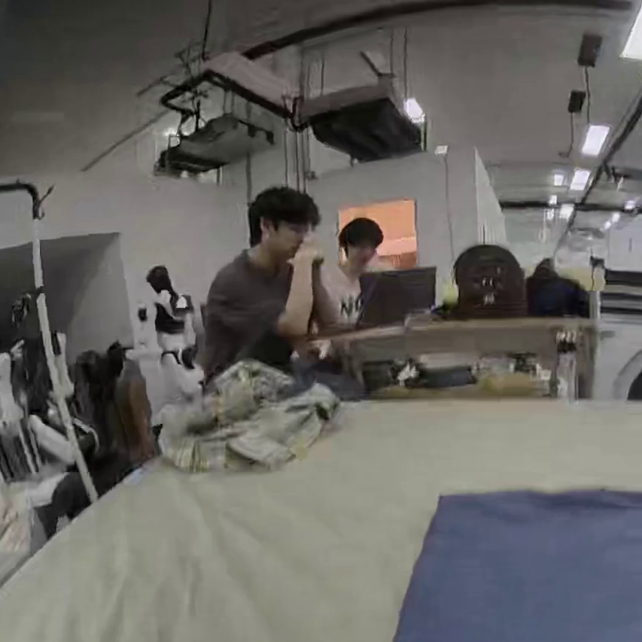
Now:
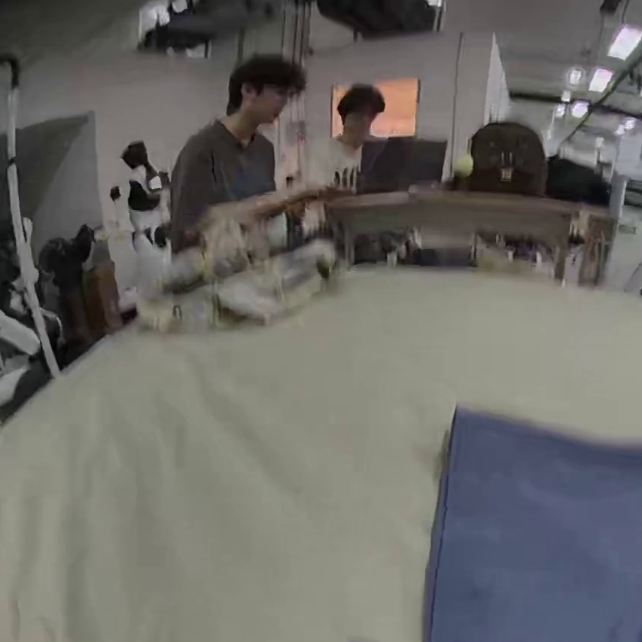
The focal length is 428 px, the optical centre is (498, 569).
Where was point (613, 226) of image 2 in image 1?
[594, 332]
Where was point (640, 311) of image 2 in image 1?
[617, 419]
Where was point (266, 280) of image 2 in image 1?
[272, 425]
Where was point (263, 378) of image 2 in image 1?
[266, 525]
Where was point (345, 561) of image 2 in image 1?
out of view
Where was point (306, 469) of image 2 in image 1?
[295, 614]
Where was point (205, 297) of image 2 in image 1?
[220, 440]
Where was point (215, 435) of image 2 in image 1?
[225, 580]
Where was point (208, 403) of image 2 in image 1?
[220, 548]
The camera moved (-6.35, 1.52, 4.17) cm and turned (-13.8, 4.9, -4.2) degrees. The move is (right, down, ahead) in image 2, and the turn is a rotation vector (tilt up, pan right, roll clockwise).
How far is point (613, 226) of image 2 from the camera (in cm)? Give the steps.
Match in image 1: (594, 332)
Lens distortion: too large to triangulate
Estimated depth ~ 96.4 cm
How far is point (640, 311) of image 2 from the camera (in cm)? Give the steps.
Match in image 1: (617, 419)
Lens distortion: too large to triangulate
Estimated depth ~ 66.5 cm
